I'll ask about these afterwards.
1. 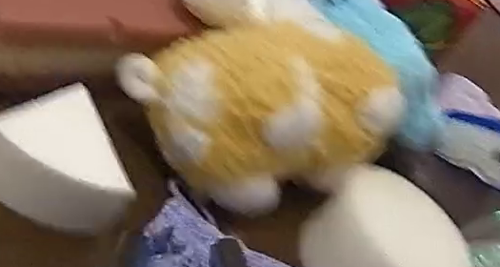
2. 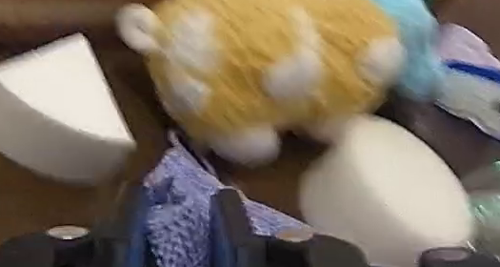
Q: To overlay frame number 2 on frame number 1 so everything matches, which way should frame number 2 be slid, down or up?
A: Down
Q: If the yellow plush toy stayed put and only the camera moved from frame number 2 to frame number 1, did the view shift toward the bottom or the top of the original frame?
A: The top
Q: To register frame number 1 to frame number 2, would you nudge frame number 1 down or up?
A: Up
